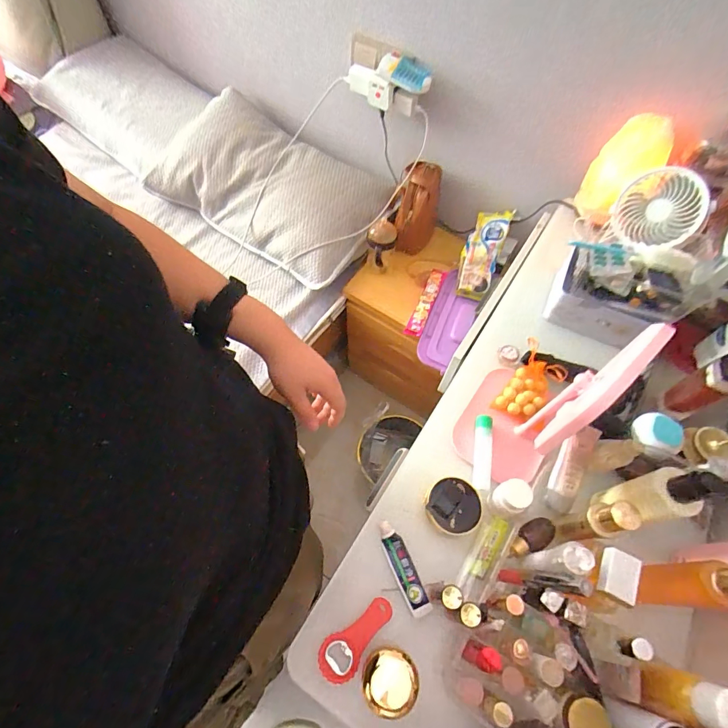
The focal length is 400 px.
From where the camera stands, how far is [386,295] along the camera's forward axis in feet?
3.432

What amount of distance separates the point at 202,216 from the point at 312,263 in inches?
15.18

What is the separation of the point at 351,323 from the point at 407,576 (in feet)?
2.633

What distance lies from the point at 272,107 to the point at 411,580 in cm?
130.8

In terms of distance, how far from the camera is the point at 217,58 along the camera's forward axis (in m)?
1.202

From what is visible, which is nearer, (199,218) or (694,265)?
(694,265)

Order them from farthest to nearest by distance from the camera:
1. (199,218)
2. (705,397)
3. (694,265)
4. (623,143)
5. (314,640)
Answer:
(199,218)
(623,143)
(694,265)
(705,397)
(314,640)

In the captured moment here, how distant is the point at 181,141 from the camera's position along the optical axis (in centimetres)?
112.9

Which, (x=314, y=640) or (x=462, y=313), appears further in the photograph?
(x=462, y=313)

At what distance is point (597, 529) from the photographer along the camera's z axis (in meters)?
0.456

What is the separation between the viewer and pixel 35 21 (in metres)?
1.235

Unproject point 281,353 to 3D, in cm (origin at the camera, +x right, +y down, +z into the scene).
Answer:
(-9.2, -1.2, 44.2)

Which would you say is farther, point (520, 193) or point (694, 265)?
point (520, 193)

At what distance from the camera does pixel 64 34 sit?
1.259 metres

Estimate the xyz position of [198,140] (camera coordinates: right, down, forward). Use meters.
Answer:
(-0.467, -0.632, 1.120)

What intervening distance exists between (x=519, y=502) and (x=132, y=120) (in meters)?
1.421

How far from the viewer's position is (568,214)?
819mm

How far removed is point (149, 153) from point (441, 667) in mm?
1394

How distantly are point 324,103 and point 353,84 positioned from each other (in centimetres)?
16.0

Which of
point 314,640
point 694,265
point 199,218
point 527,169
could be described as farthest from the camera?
point 199,218

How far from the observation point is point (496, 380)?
635 mm

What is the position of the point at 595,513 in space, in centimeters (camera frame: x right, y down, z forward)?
(26.9, 17.4, 46.1)

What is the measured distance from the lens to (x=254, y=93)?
121.1 centimetres
